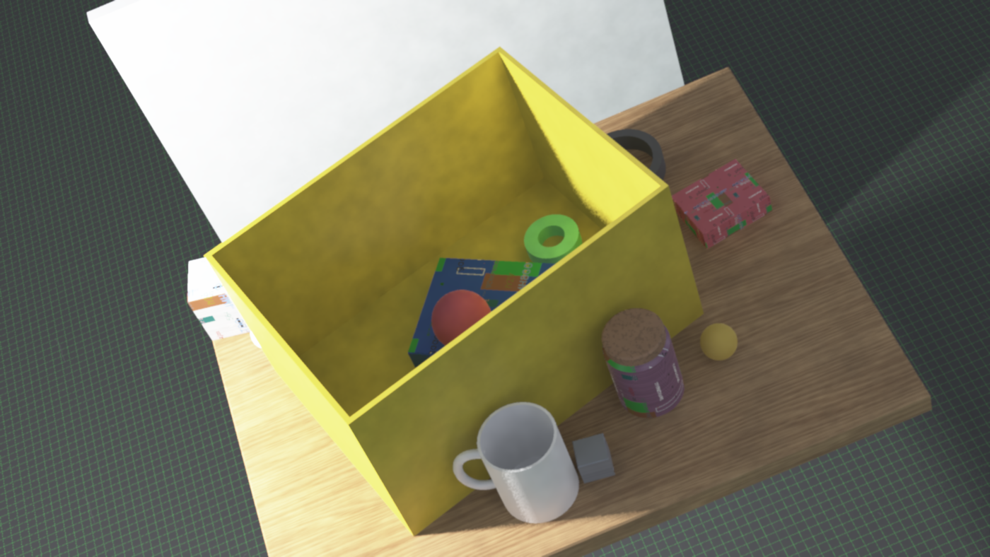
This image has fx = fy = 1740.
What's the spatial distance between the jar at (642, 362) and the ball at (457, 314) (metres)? 0.22 m
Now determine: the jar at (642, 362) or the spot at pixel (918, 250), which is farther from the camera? the spot at pixel (918, 250)
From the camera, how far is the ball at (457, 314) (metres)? 1.88 m
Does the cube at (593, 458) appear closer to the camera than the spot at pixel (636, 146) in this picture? yes
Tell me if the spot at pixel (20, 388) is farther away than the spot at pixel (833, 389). yes
